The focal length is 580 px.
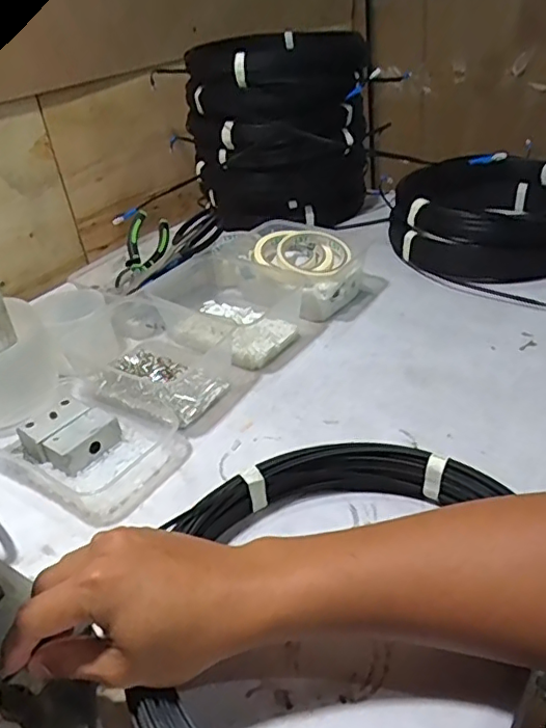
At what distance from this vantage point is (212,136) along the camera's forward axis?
2.872 feet

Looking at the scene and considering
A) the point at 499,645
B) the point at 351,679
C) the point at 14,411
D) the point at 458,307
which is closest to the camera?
the point at 499,645

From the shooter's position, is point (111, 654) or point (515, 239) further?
point (515, 239)

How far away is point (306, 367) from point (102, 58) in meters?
0.664

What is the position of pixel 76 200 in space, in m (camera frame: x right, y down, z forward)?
(-0.340, -0.281, 1.010)

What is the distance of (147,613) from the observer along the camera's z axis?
30.1 cm

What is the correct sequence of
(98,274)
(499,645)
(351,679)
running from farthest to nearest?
(98,274), (351,679), (499,645)

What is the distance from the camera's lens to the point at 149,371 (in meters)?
0.648

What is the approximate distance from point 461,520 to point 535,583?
49 millimetres

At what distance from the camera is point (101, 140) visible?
101.3 centimetres

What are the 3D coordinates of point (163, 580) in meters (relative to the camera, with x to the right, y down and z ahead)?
(-0.058, 0.115, 0.312)

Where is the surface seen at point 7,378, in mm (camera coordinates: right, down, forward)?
(-258, 14, 572)

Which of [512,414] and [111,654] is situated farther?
[512,414]

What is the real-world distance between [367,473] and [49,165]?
0.774 m

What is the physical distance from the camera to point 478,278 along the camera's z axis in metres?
0.738

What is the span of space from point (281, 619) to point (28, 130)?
86.8 cm

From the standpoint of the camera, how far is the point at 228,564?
32.4 cm

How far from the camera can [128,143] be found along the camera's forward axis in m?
1.048

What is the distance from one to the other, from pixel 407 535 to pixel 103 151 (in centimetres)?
92.1

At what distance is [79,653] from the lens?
0.325 m

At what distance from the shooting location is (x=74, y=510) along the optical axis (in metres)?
0.507

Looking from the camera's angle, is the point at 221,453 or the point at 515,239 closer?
the point at 221,453

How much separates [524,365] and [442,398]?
0.325 feet
